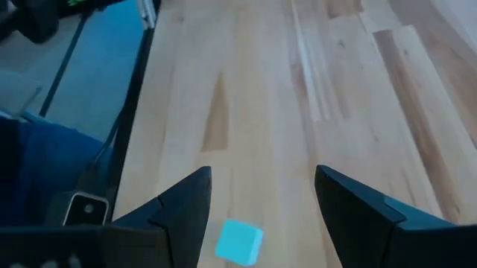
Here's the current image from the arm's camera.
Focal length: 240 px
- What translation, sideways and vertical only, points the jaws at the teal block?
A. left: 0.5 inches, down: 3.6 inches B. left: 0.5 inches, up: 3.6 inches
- A.
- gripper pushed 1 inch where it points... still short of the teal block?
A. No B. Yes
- B.
